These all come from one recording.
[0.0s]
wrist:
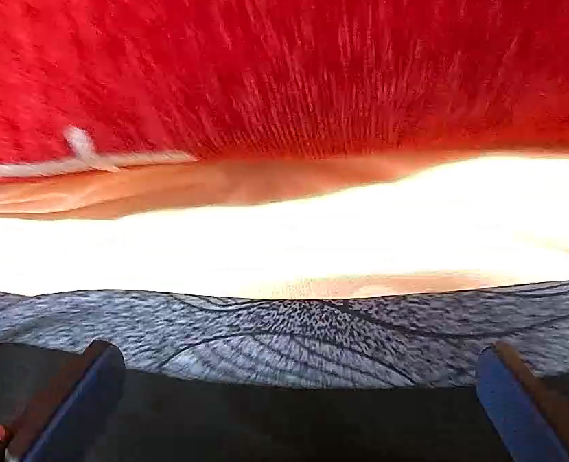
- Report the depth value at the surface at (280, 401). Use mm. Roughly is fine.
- around 137 mm
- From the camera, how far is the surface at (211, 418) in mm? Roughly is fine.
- around 138 mm
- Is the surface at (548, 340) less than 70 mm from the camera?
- no
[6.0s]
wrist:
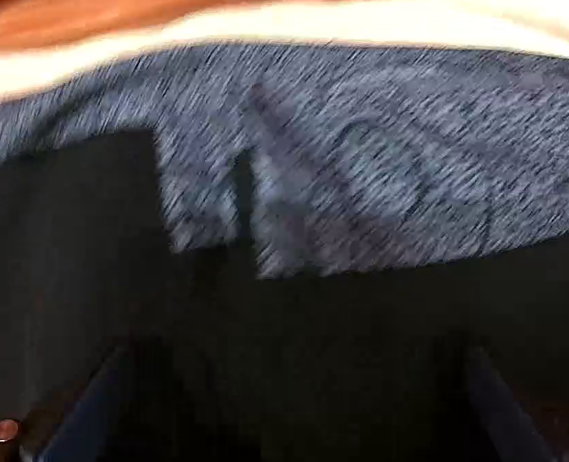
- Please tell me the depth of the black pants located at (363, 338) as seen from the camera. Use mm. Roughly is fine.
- around 120 mm
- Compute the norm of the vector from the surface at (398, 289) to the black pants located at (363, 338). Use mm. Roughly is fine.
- around 18 mm
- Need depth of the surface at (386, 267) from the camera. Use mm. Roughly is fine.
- around 126 mm
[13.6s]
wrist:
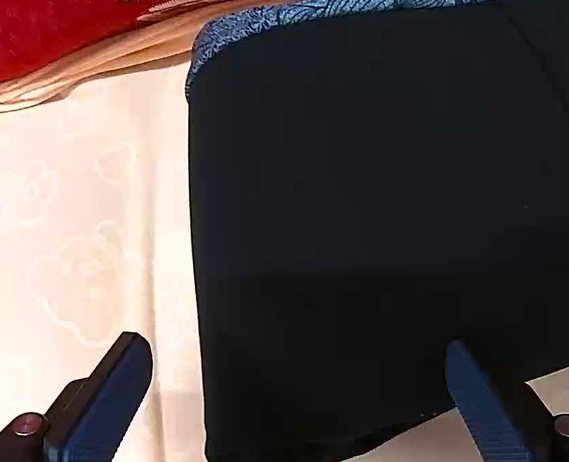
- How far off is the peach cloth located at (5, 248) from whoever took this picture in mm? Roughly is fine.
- around 309 mm
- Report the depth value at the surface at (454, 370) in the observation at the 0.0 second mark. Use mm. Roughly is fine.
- around 129 mm
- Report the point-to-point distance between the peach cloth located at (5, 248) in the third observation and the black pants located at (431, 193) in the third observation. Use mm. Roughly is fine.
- around 335 mm
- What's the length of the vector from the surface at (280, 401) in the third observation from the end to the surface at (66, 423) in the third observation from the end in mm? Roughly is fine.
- around 76 mm
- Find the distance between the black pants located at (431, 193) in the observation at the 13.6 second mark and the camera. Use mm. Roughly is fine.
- around 158 mm
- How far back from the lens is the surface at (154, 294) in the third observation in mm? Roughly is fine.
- around 278 mm
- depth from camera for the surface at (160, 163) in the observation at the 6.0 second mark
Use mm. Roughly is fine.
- around 133 mm
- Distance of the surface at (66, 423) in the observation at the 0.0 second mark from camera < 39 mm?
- no
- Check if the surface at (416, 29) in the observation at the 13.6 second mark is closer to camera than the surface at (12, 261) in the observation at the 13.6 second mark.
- yes
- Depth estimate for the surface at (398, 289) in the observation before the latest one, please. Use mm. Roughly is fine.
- around 124 mm
